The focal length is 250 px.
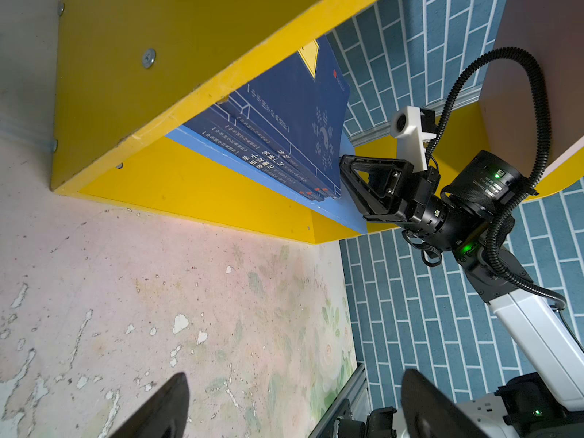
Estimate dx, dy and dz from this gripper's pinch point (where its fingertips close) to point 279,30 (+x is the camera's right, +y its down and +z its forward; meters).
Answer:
(-0.005, -0.128, 0.015)

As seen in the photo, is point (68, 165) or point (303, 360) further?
point (303, 360)

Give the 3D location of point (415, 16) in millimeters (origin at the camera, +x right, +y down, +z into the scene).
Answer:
(251, -379, 527)

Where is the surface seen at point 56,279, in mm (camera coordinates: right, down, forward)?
(-189, 45, 197)

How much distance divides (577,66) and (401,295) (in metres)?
0.668

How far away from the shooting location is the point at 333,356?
611mm

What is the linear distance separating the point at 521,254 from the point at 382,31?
0.631 meters

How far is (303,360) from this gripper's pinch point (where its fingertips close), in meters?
0.446

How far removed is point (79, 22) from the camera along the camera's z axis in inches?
8.54

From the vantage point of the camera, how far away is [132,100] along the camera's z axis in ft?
0.511

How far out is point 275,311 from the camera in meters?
0.435

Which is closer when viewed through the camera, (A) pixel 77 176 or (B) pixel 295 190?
(A) pixel 77 176

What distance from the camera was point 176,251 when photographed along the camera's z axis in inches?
11.57

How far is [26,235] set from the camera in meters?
0.189

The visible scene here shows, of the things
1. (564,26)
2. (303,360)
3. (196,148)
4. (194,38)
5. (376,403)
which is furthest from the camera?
(376,403)

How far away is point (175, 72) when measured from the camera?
0.136 meters

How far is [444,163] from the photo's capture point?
1.676ft

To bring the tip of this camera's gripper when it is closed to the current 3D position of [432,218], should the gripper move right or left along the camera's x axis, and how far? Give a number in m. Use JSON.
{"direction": "right", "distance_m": 0.166}

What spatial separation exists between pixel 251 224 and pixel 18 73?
281 millimetres

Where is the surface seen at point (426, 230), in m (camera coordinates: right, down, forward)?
(0.166, 0.014, 0.301)

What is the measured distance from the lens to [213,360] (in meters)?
0.299

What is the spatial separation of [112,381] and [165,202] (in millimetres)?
170

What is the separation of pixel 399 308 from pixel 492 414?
413 millimetres

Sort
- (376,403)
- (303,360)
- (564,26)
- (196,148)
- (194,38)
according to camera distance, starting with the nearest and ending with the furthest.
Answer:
(194,38)
(196,148)
(564,26)
(303,360)
(376,403)

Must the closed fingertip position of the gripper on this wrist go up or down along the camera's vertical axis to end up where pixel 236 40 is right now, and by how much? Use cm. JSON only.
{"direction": "up", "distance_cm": 13.2}

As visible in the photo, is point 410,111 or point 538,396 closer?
point 410,111

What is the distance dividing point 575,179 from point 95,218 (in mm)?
681
